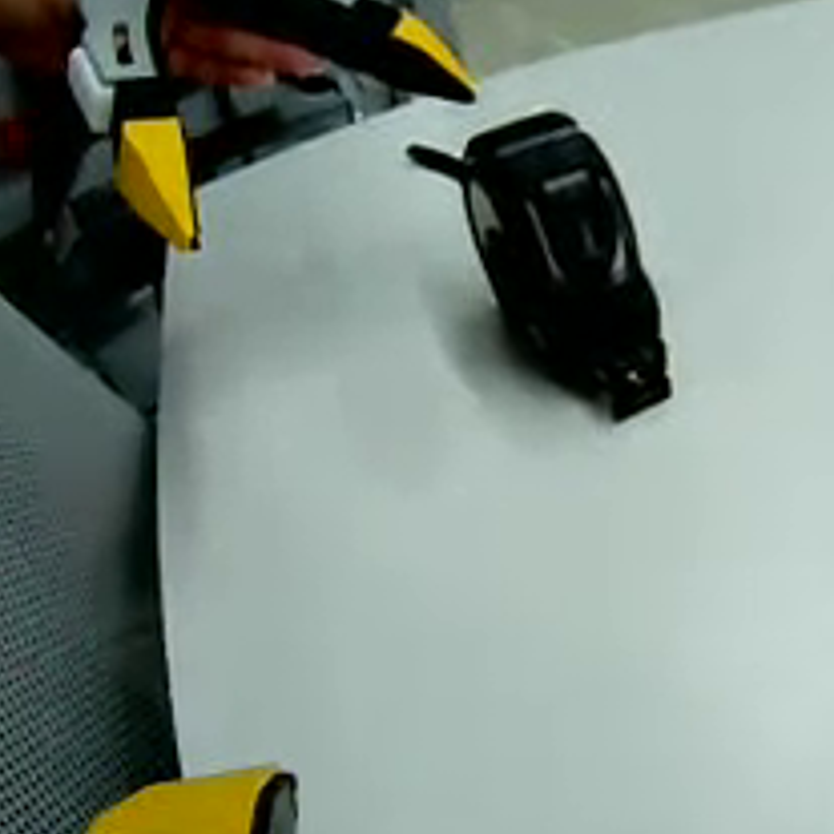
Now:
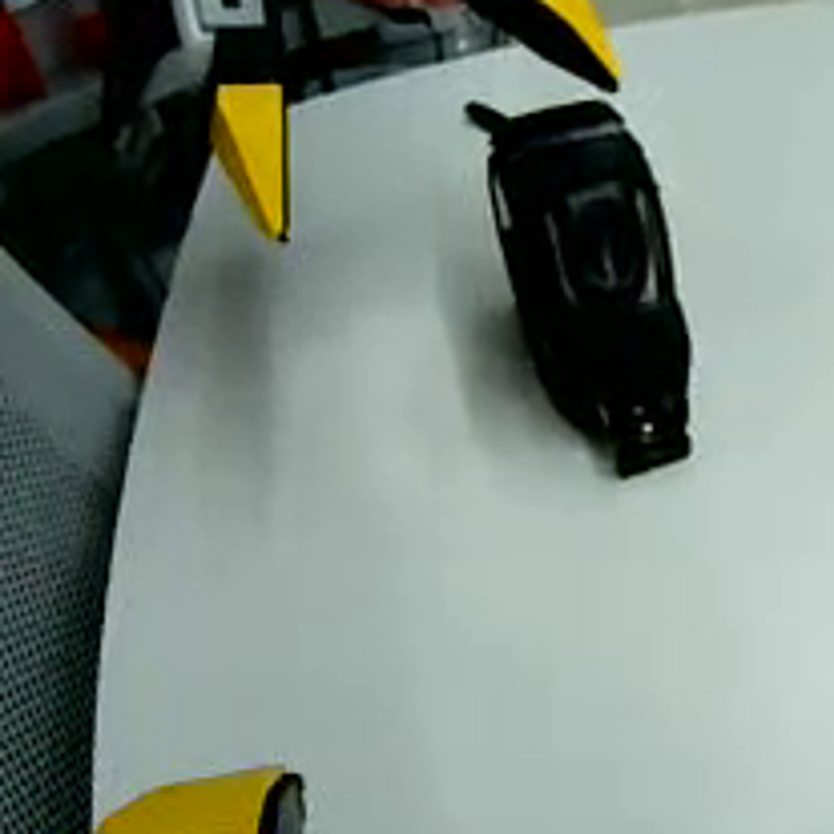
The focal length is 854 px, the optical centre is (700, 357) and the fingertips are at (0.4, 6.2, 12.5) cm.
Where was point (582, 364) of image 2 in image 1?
[571, 329]
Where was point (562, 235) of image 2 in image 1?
[543, 219]
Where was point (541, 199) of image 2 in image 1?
[520, 191]
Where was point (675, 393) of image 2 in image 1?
[654, 345]
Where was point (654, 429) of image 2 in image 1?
[639, 375]
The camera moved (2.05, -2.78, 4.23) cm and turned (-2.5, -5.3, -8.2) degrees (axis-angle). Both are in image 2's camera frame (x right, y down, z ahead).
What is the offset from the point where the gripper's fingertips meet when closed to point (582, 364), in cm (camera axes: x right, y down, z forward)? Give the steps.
Same point in image 1: (571, 329)
Lens distortion: small
Corrected for the turn = (571, 329) rotated by (2.5, 5.3, 8.2) degrees = (658, 280)
Parallax in y = 280 - 364 = -84 px
Pixels from centre = 280 - 357 = -77 px
Depth = (focal length * move down - pixels from centre * move ahead) / parallax = (854 * (-2.78) - (-77) * 4.23) / (-84) = (-2374.12 - (-325.71)) / (-84) = -2048.41 / (-84) = 24.4 cm
Right of the camera = (x - centre x) * depth / focal length = (582 - 700) * 24.4 / 854 = -3.4 cm
Down from the camera = (y - centre y) * depth / focal length = (364 - 357) * 24.4 / 854 = 0.2 cm
Offset = (right, down, depth) - fingertips = (-3.4, 0.2, 24.4) - (0.4, 6.2, 12.5) = (-3.8, -6.0, 11.9) cm
Is that point where the fingertips would close? no
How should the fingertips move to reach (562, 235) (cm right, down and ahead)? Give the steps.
Same point in image 1: (543, 219)
Lens distortion: small
Corrected for the turn = (543, 219) rotated by (2.5, 5.3, 8.2) degrees = (646, 167)
Parallax in x = 646 - 562 = 84 px
Pixels from centre = 646 - 700 = -54 px
Depth = (focal length * move right - pixels from centre * move ahead) / parallax = (854 * 2.05 - (-54) * 4.23) / 84 = (1750.7 - (-228.42)) / 84 = 1979.12 / 84 = 23.6 cm
Right of the camera = (x - centre x) * depth / focal length = (562 - 700) * 23.6 / 854 = -3.8 cm
Down from the camera = (y - centre y) * depth / focal length = (235 - 357) * 23.6 / 854 = -3.4 cm
Offset = (right, down, depth) - fingertips = (-3.8, -3.4, 23.6) - (0.4, 6.2, 12.5) = (-4.2, -9.6, 11.1) cm
Is that point where the fingertips would close? no
